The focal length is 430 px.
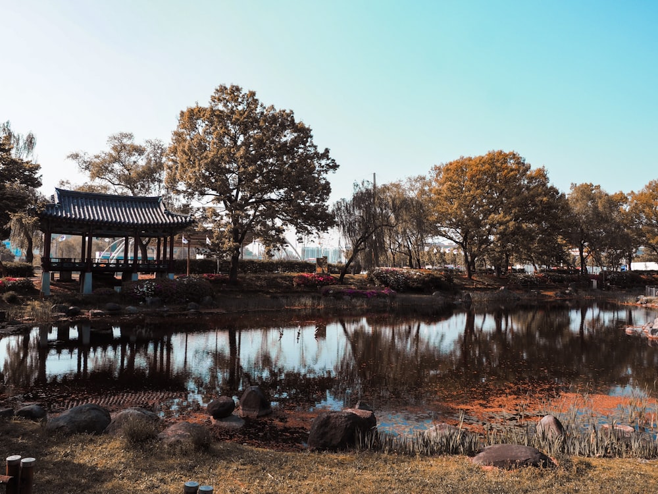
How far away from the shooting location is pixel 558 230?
3928cm

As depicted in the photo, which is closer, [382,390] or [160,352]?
[382,390]

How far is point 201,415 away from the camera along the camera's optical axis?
717cm

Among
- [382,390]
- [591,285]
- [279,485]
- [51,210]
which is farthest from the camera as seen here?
[591,285]

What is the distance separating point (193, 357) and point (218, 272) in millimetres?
19415

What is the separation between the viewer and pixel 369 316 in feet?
70.7

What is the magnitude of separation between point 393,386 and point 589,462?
453 centimetres

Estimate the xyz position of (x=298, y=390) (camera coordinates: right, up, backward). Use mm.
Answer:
(-634, -2966, -8922)

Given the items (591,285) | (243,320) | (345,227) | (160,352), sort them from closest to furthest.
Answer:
1. (160,352)
2. (243,320)
3. (345,227)
4. (591,285)

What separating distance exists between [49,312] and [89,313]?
5.56 ft

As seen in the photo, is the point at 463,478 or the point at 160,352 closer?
the point at 463,478

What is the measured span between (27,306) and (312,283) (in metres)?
15.9

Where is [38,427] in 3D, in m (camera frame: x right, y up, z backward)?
(-3.84, -2.39, -5.69)

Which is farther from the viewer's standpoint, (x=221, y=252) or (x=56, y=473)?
(x=221, y=252)

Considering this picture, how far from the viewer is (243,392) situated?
26.7 feet

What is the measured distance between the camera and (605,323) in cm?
1973

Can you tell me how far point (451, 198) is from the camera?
1503 inches

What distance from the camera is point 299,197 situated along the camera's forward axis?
88.5ft

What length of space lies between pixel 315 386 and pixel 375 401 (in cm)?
158

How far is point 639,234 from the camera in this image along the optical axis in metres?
45.6

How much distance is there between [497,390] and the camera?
912cm

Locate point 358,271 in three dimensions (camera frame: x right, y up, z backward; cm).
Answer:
(243, -199, -3575)

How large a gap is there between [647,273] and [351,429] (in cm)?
5389
